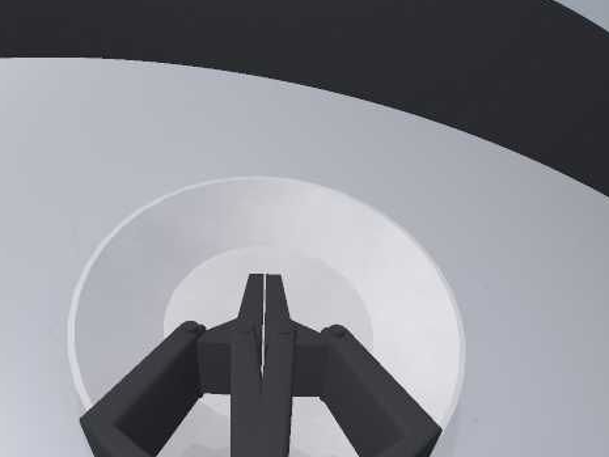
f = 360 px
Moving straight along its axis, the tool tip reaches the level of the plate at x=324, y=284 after 3.1 centimetres.
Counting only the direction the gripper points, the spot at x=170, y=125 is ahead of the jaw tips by 17.8 centimetres.
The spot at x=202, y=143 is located 16.8 centimetres from the end effector's fingertips.
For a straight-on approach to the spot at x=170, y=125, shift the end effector 8.3 centimetres to the left and 6.8 centimetres up.
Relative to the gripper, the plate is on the right.
